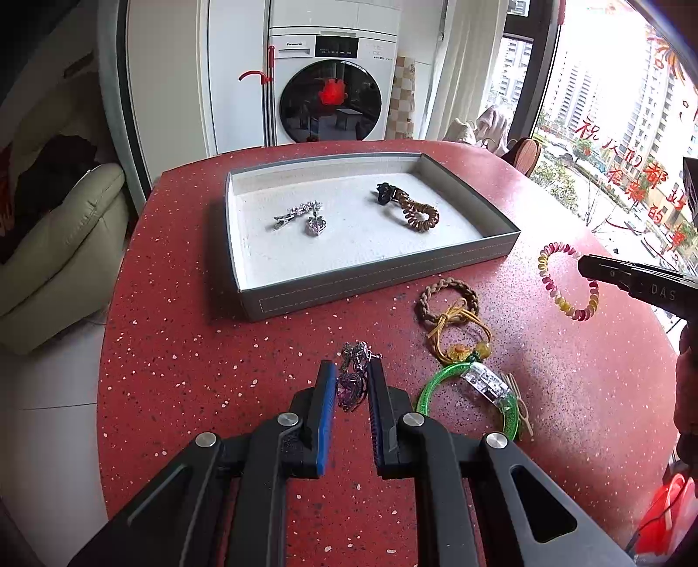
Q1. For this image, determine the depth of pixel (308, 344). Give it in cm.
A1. 19.0

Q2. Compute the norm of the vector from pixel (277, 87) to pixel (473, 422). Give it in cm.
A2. 129.4

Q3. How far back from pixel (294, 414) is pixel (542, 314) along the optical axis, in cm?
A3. 15.0

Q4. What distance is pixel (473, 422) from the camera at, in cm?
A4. 15.9

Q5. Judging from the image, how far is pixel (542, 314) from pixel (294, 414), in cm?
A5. 26.3

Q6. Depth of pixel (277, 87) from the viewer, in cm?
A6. 86.8

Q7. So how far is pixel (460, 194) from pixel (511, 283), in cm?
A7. 14.9

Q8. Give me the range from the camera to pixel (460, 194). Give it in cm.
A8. 32.8

